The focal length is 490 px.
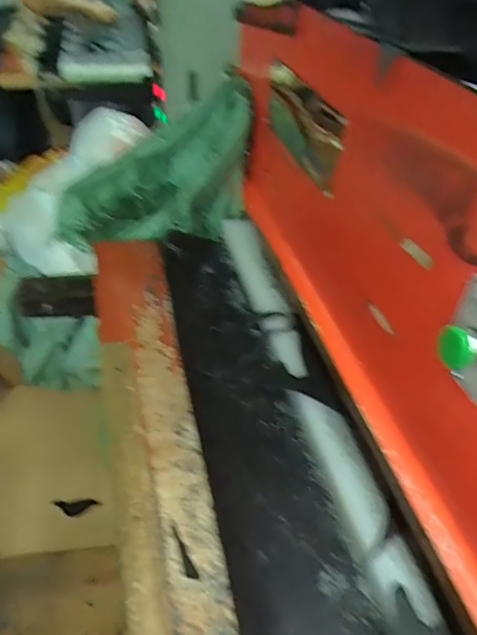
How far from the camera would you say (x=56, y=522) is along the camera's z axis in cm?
152.7

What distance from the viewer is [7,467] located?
154.8 cm

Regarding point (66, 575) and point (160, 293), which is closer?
point (160, 293)

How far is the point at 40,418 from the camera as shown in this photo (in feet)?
5.226

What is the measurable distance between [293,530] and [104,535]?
1.183 meters

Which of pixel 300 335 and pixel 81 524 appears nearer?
pixel 300 335

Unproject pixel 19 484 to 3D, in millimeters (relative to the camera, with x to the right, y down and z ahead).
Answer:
(-692, 526, 1531)

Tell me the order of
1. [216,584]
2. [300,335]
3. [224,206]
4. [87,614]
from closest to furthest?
[216,584] < [300,335] < [224,206] < [87,614]

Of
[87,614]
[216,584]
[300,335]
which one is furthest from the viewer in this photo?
[87,614]

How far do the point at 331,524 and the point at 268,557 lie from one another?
0.090 metres

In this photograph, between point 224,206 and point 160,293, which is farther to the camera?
point 224,206

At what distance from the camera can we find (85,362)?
147.7 cm

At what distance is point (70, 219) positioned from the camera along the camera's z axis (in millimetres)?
861

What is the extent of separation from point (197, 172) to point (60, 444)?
1058mm

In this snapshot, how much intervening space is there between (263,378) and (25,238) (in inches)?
41.14

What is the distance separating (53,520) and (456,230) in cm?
153.3

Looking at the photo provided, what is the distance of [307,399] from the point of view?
0.617 metres

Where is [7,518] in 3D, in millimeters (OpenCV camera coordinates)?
(-722, 629, 1516)

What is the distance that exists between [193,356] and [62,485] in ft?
3.461

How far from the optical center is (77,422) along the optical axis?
1593mm

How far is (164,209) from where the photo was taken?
0.866 meters

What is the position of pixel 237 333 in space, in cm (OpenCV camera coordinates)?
(-0.2, 2.4, 74.1)

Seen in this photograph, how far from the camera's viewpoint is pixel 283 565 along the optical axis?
474 mm
